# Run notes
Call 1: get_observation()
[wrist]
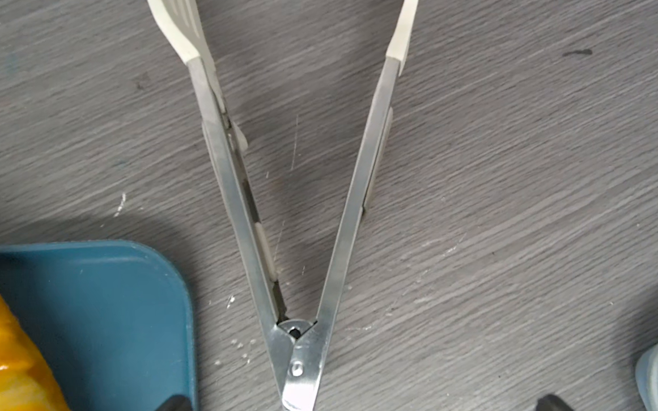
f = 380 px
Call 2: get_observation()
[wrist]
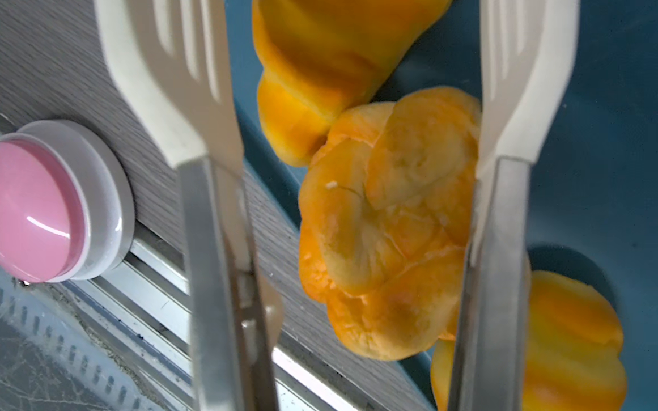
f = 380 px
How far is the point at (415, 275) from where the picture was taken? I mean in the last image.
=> 12.1 cm
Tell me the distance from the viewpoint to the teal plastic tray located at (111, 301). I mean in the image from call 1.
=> 19.5 cm
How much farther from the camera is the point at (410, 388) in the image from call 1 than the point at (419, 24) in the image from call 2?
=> 7.1 cm
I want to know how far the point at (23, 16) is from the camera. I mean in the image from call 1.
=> 21.5 cm
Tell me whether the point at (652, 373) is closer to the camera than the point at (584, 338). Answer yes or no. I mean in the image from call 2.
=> no
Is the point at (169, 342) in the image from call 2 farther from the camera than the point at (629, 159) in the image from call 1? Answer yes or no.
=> yes
